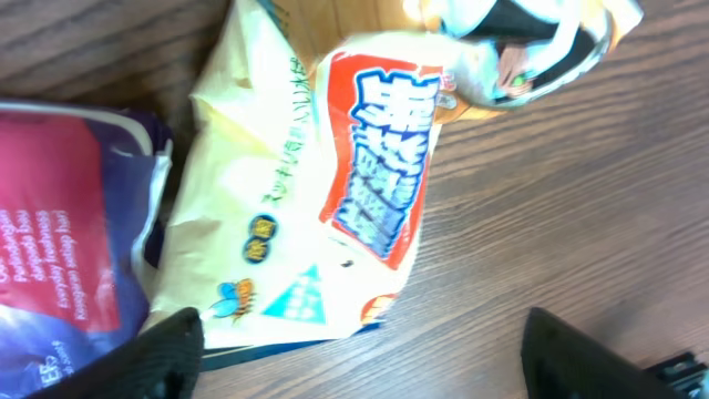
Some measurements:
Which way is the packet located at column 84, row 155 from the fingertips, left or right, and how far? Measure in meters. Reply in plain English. Laterally, the packet located at column 84, row 155 lies away from the gripper tips by 0.079m to the left.
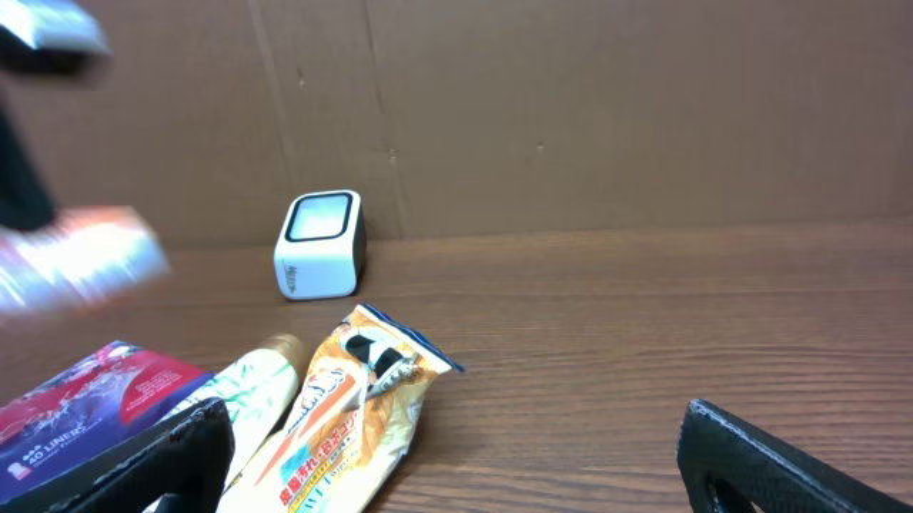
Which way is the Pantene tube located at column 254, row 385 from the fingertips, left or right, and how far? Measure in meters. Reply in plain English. Laterally, the Pantene tube located at column 254, row 385 lies away from the gripper tips by 0.145m to the left.
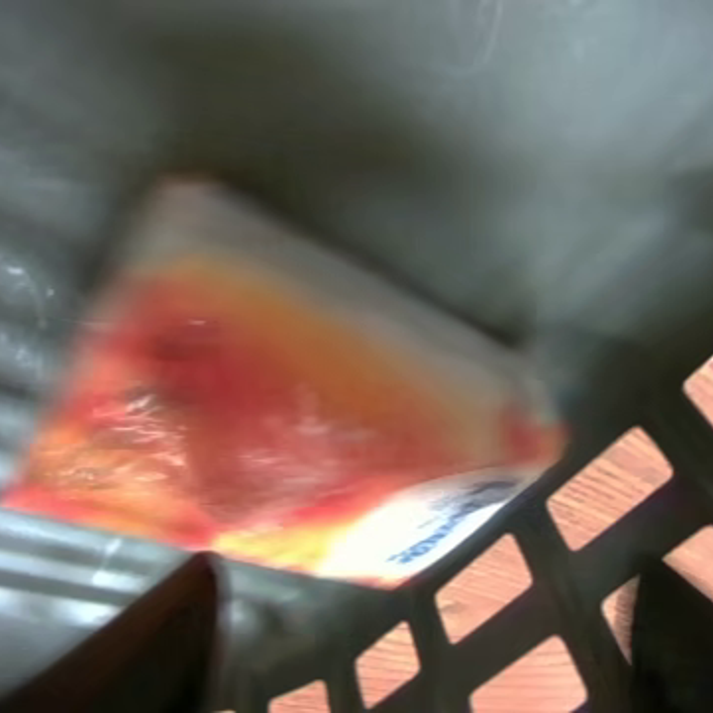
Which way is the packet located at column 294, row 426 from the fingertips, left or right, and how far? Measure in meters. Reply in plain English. Laterally, the packet located at column 294, row 426 lies away from the gripper tips by 0.018m to the left.
